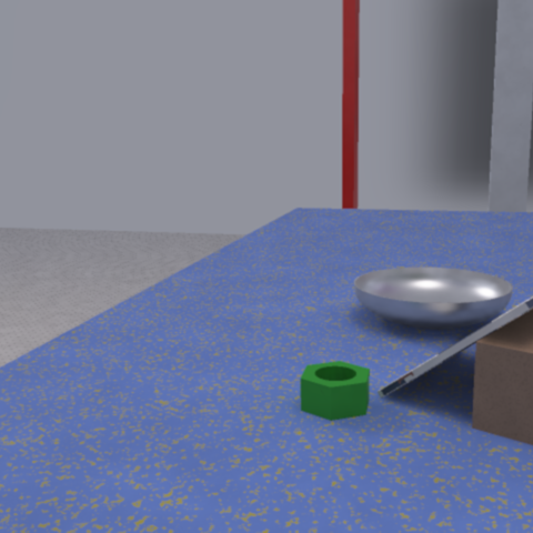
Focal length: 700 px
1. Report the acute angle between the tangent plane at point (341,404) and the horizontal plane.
90°.
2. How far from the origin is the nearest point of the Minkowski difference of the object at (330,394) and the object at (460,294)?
0.113 m.
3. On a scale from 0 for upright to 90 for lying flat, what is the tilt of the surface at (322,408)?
0°.
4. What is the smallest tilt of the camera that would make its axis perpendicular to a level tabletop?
78°.
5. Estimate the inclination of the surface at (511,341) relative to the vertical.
90°.
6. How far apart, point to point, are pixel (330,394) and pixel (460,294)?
0.270 m.
